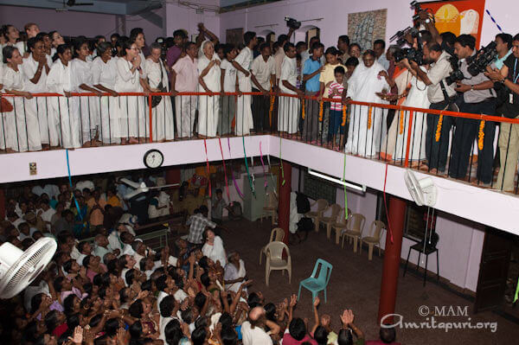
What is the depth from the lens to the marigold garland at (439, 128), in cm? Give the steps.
Edge pixels: (440, 115), (436, 142)
Physical size across the line of sight ≈ 36.3 cm
Size in pixels = √((440 - 436)² + (142 - 115)²) = 27 px
Focal length ≈ 430 px
Distance from the camera = focal length · physical size / size in pixels = 430 · 36.3 / 27 = 578.1 cm
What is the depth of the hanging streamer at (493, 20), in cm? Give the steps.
Edge pixels: (485, 9), (502, 32)
Physical size across the line of sight ≈ 43.1 cm
Size in pixels = √((502 - 485)² + (32 - 9)²) = 29 px
Distance from the camera = focal length · physical size / size in pixels = 430 · 43.1 / 29 = 639.1 cm
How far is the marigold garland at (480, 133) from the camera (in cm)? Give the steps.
Edge pixels: (482, 120), (480, 150)
Physical size across the line of sight ≈ 36.8 cm
Size in pixels = √((482 - 480)² + (150 - 120)²) = 30 px
Distance from the camera = focal length · physical size / size in pixels = 430 · 36.8 / 30 = 527.5 cm
